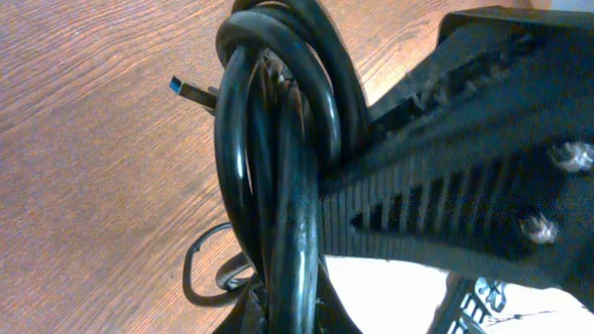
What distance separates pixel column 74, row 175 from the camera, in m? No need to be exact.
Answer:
0.25 m
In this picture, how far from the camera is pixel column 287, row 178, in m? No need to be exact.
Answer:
0.07 m
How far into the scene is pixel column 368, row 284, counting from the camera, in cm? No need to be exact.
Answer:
38 cm
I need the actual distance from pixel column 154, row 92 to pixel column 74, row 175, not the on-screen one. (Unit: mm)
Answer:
101 mm
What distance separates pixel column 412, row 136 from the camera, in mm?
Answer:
66 mm
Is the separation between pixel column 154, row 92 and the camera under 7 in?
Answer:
No
